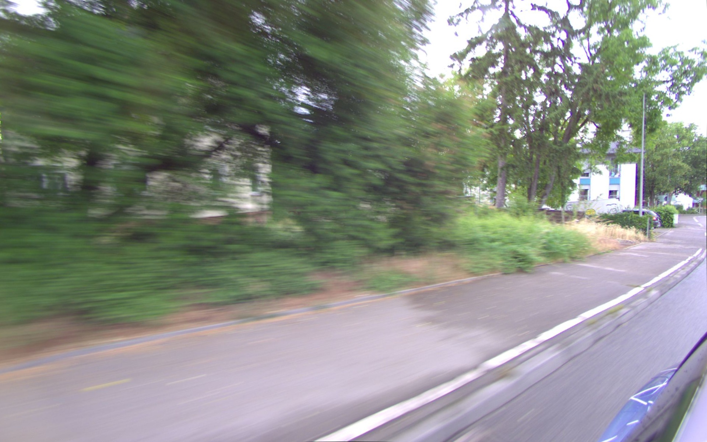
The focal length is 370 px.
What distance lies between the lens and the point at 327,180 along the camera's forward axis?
21.0 ft

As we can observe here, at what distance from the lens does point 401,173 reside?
6.94 meters

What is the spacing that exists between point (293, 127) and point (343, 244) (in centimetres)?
221

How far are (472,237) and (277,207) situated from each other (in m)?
5.75

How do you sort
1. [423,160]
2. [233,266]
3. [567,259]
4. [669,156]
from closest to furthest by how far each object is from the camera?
[233,266], [423,160], [567,259], [669,156]

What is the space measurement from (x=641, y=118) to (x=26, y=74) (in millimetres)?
27931

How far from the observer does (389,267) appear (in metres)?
6.20

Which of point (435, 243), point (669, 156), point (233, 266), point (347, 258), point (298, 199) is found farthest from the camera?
point (669, 156)

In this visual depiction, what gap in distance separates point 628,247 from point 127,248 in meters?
18.3

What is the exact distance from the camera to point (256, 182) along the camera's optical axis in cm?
492

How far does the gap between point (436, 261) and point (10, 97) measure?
20.5 ft

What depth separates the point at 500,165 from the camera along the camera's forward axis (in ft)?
84.8

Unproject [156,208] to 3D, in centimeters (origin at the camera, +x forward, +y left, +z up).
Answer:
(448, 236, 10)

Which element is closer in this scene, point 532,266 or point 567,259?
point 532,266

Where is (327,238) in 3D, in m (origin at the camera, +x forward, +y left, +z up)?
(6.34, 0.37, -0.37)

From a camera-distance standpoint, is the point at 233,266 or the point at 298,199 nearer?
the point at 233,266

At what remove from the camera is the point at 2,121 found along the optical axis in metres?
3.00

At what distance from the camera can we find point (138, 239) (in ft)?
14.7

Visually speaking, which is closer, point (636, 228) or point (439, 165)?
point (439, 165)

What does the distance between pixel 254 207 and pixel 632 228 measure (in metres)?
22.7

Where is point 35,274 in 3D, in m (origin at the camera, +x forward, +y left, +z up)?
(3.57, 3.06, -0.55)

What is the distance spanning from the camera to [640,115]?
21890mm

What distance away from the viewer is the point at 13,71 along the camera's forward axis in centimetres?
282
